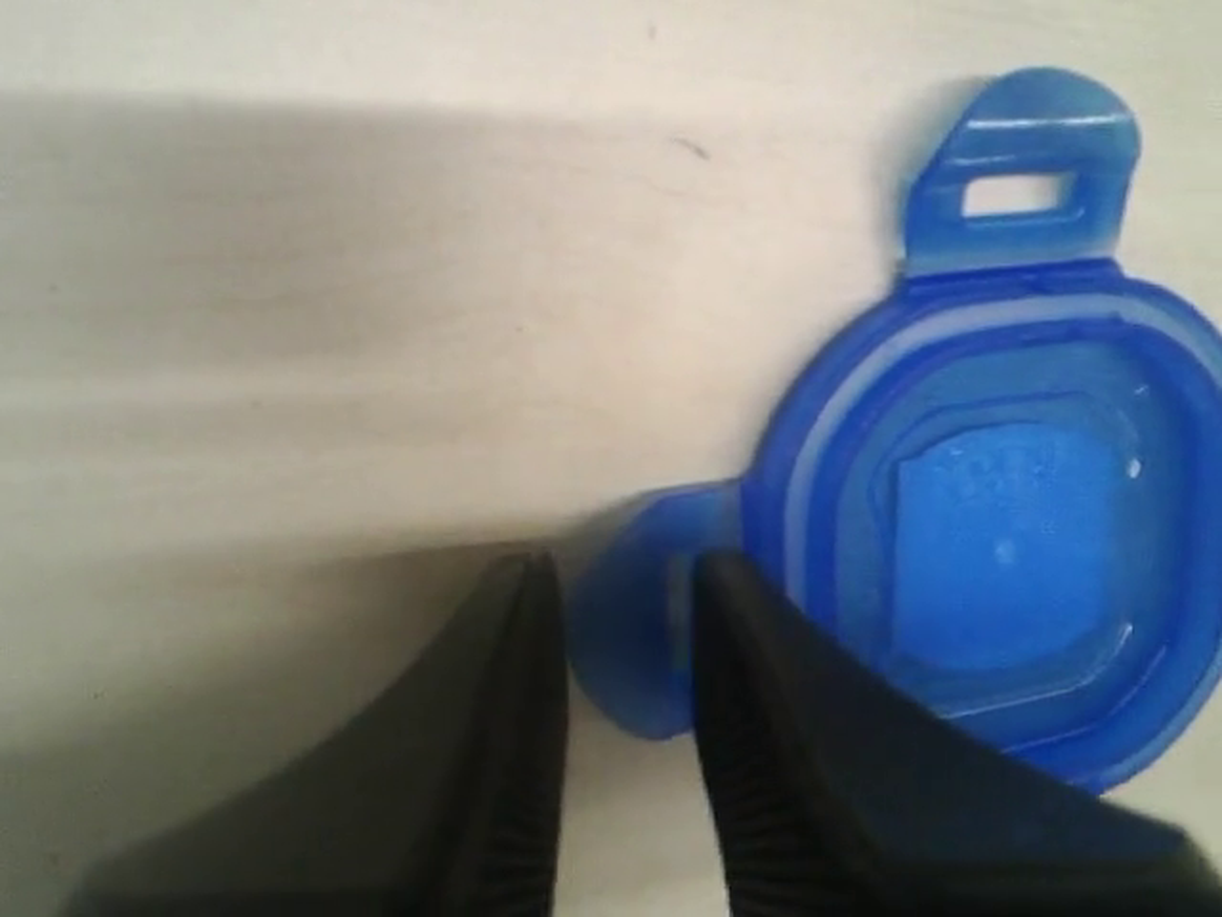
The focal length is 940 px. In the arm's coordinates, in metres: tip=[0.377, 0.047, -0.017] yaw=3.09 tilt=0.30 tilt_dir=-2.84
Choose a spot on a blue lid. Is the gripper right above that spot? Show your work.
Blue lid: at (982, 488)
Spot straight below the gripper: (618, 662)
Error right in the picture: about 0.053 m
Error up in the picture: about 0.019 m
Picture right, in the arm's axes = (cos(yaw), sin(yaw)) = (cos(3.09), sin(3.09)) = (-0.999, 0.052)
Picture up, in the arm's axes = (-sin(yaw), cos(yaw)) = (-0.052, -0.999)
Move = error right * picture right + error up * picture up = 0.053 * (-0.999, 0.052) + 0.019 * (-0.052, -0.999) = (-0.054, -0.016) m
Target = tip + move = (0.377, 0.047) + (-0.054, -0.016) = (0.323, 0.031) m
Length of the move = sqrt((-0.054)^2 + (-0.016)^2) = 0.056 m
Lined up (within 0.02 m)? 0.056 >= 0.02, so no
